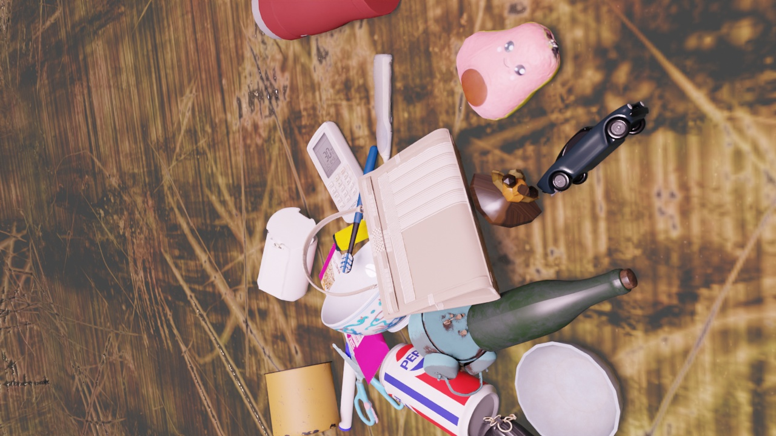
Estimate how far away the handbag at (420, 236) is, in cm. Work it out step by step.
Edges: (418, 139), (467, 306)
Physical size ≈ 18.4 cm
Apparent size = √((467 - 418)² + (306 - 139)²) = 174 px
Focal length ≈ 560 px
Distance from the camera = focal length × physical size / apparent size = 560 × 18.4 / 174 = 59.2 cm
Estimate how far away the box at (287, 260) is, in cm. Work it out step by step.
Edges: (296, 207), (280, 299)
Physical size ≈ 13.8 cm
Apparent size = √((296 - 280)² + (299 - 207)²) = 93 px
Distance from the camera = focal length × physical size / apparent size = 560 × 13.8 / 93 = 83.1 cm
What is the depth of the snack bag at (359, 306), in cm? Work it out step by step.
Edges: (365, 243), (365, 336)
Physical size ≈ 12.6 cm
Apparent size = 336 - 243 = 93 px
Distance from the camera = focal length × physical size / apparent size = 560 × 12.6 / 93 = 75.9 cm
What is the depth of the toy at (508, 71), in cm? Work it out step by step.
Edges: (455, 63), (560, 63)
Physical size ≈ 10.2 cm
Apparent size = 560 - 455 = 105 px
Distance from the camera = focal length × physical size / apparent size = 560 × 10.2 / 105 = 54.4 cm
